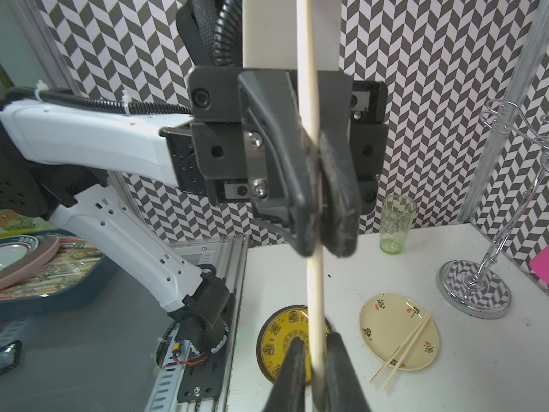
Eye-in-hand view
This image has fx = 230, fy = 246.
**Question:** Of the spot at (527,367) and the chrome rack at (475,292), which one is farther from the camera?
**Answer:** Looks like the chrome rack at (475,292).

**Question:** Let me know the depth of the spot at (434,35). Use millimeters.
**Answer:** Approximately 475 mm.

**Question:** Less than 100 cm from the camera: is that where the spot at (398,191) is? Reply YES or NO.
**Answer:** YES

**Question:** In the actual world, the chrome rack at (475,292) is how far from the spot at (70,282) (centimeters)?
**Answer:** I'd say 93.9 cm.

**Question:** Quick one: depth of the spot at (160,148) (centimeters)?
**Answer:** It's 21.9 cm away.

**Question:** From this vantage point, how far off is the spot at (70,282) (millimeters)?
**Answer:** Somewhere near 590 mm.

